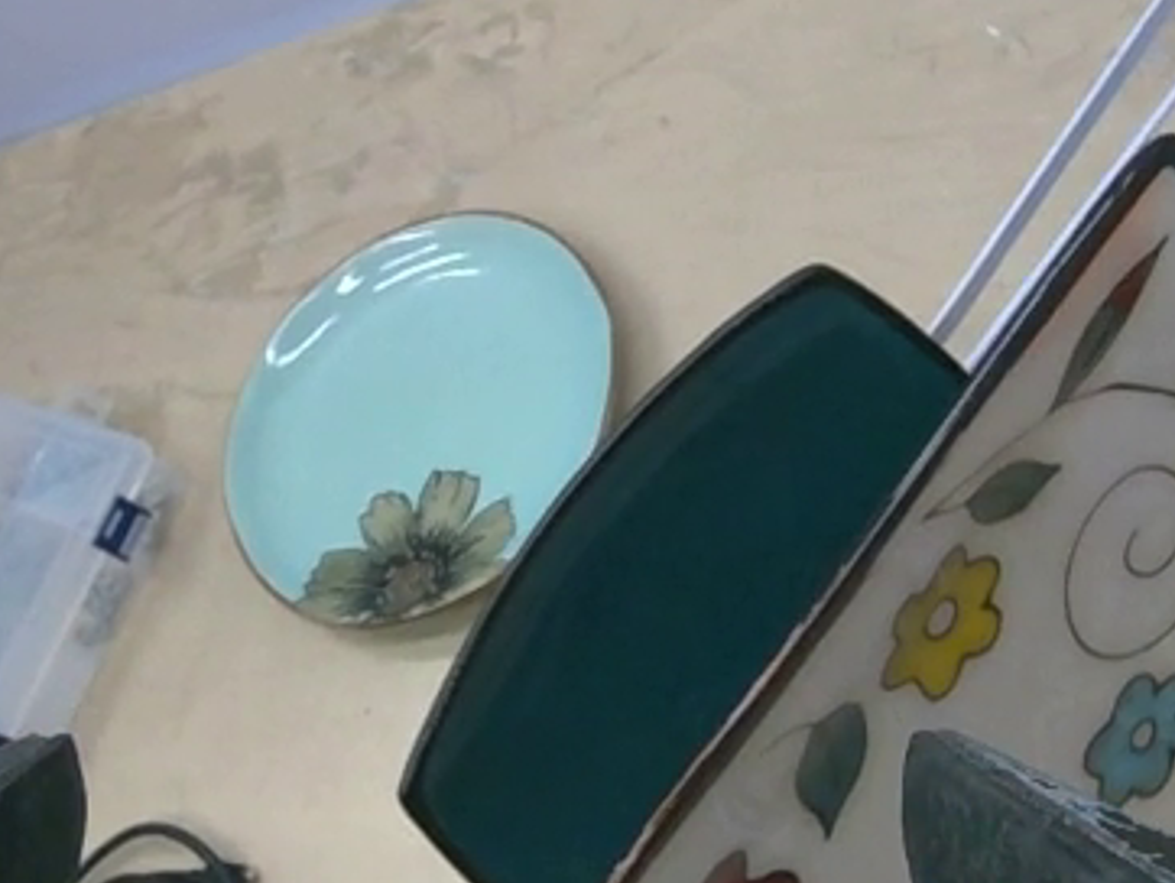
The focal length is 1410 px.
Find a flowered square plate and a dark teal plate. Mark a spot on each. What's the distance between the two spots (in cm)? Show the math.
Flowered square plate: at (1170, 592), depth ≈ 31.6 cm
Dark teal plate: at (702, 534), depth ≈ 35.0 cm
Gap in the image plane ≈ 10.1 cm
Depth gap = 35.0 - 31.6 = 3.4 cm
Distance = sqrt(gap in the image plane^2 + depth gap^2) = sqrt(10.1^2 + 3.4^2) = 10.7 cm
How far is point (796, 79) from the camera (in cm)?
61.7
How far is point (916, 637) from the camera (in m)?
0.284
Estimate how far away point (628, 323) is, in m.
0.603
